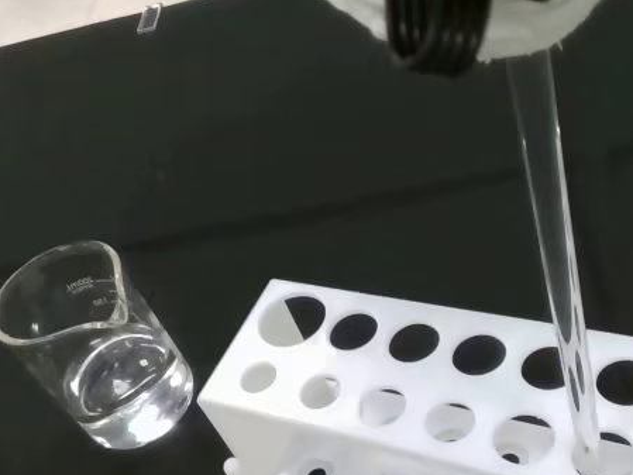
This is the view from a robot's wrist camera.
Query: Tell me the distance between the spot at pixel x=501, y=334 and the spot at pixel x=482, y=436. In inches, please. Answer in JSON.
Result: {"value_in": 2}
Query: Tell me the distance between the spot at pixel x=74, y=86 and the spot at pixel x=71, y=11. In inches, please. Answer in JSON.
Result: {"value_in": 84}
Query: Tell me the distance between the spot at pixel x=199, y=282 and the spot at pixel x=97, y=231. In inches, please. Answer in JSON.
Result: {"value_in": 4}
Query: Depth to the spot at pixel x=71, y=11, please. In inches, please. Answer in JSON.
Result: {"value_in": 110}
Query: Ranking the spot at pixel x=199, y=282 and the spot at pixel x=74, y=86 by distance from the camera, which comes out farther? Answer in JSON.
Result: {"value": "spot at pixel x=74, y=86"}
